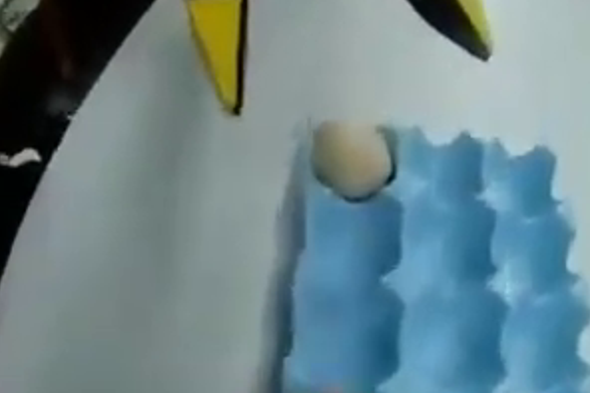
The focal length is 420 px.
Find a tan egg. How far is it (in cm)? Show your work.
Location: (349, 154)
Edge pixels: (311, 161), (391, 161)
Span in the image = 391 - 311 = 80 px
True span ≈ 4.0 cm
Distance from the camera = focal length · true span / span in the image = 420 · 4.0 / 80 = 21.0 cm
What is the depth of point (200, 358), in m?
0.195
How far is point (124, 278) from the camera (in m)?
0.211
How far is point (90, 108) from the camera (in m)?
0.268
